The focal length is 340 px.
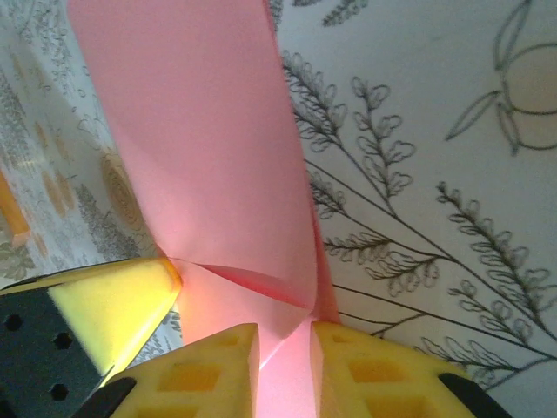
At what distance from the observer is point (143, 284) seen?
13.3 cm

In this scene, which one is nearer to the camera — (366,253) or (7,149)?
(366,253)

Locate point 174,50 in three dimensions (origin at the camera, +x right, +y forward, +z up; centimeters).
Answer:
(-3.0, 9.4, 4.4)

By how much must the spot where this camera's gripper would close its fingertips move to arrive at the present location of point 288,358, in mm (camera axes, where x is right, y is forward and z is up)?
(1, 14, -12)

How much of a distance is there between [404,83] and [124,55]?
99 mm

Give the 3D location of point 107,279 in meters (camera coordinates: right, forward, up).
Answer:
(-0.064, 0.125, -0.026)

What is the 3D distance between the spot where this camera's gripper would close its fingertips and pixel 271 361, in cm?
2.7

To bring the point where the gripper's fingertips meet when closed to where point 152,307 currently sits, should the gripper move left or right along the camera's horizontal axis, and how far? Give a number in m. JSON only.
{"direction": "left", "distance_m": 0.051}

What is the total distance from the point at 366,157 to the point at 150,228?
0.373 ft

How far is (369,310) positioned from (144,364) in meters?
0.050

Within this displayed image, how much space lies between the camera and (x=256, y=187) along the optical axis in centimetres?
9.1

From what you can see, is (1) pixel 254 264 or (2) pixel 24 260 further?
(2) pixel 24 260

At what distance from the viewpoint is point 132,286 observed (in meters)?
0.130

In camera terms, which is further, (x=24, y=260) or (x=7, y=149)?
(x=24, y=260)

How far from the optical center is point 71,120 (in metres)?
0.175

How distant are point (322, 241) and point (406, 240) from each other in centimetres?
2.1

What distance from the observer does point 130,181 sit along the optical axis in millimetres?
149

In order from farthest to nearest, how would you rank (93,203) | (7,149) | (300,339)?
(7,149) → (93,203) → (300,339)

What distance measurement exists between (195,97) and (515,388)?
0.322ft

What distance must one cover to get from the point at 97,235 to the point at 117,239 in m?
0.039

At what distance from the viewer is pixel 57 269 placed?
39.6 centimetres

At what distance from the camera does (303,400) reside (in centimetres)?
11.0

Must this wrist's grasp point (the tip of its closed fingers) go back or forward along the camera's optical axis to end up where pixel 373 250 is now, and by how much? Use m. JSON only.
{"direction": "back", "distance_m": 0.022}

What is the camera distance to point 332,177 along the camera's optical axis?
7.2 centimetres

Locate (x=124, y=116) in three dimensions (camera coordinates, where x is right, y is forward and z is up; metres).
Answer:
(-0.060, 0.130, 0.036)

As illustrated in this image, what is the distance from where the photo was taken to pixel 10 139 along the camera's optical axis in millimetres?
308

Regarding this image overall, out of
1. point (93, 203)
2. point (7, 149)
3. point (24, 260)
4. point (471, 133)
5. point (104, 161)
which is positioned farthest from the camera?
point (24, 260)
